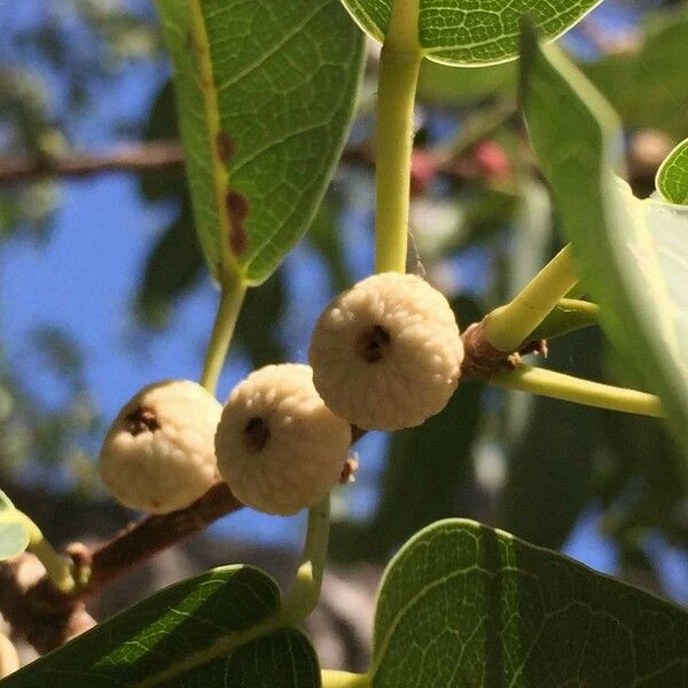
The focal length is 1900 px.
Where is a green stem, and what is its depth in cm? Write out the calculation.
Position in the image: (577, 391)
Edge pixels: (494, 375), (659, 407)
Size in the image = sqrt((659 - 494)^2 + (407 - 375)^2) = 168 px
True size ≈ 1.3 cm
Depth = focal length * true size / size in the image = 1900 * 1.3 / 168 = 14.7 cm
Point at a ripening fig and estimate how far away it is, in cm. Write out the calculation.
Position in the image: (387, 352)
Edge pixels: (351, 422), (423, 280)
Size in the image = sqrt((423 - 351)^2 + (422 - 280)^2) = 159 px
True size ≈ 1.2 cm
Depth = focal length * true size / size in the image = 1900 * 1.2 / 159 = 14.3 cm
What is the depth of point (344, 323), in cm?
14.3
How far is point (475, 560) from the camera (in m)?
0.155
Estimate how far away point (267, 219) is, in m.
0.188
